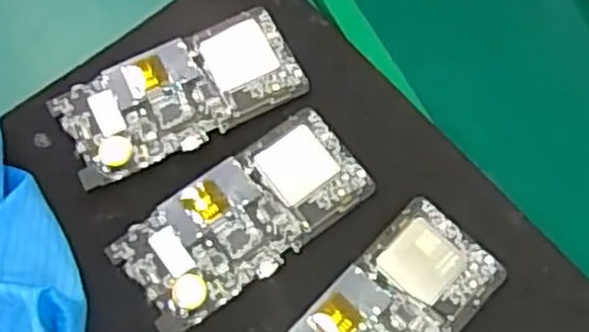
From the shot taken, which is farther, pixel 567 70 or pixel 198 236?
pixel 567 70

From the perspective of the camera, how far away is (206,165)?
47.2 centimetres

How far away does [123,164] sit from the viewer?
474mm

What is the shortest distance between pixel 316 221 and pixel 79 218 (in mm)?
147

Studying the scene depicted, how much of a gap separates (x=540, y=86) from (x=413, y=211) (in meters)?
0.130

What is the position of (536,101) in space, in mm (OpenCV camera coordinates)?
(162, -43, 493)

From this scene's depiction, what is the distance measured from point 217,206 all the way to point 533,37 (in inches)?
9.82

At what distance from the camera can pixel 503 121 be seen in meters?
0.488

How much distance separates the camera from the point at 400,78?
19.70 inches

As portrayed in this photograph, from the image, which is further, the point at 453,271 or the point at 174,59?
the point at 174,59

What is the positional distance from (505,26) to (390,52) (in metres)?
0.085

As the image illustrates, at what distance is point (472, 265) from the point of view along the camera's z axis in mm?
447

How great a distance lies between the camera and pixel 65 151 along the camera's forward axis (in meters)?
0.482

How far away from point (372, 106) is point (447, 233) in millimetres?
97

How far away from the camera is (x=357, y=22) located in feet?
1.697

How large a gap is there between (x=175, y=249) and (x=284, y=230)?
0.067 metres

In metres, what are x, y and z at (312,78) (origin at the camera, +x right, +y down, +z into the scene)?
(0.012, -0.058, 0.493)

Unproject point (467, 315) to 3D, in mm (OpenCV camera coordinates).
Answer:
(102, 88, 436)

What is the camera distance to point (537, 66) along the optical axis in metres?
0.505

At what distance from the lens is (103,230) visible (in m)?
0.464

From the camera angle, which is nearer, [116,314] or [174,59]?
[116,314]
